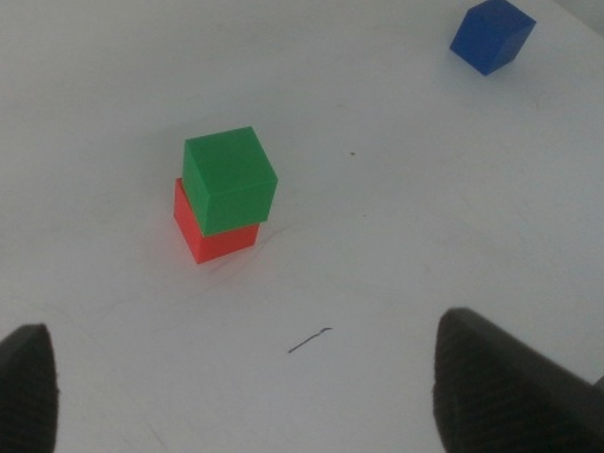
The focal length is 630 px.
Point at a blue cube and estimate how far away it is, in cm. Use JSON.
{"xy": [492, 32], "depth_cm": 63.1}
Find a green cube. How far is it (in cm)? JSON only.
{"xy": [231, 174], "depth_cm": 42.5}
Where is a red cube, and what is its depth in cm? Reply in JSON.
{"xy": [222, 243], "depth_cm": 48.7}
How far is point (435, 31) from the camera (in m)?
0.712
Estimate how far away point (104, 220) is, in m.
0.518
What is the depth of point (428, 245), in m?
0.531
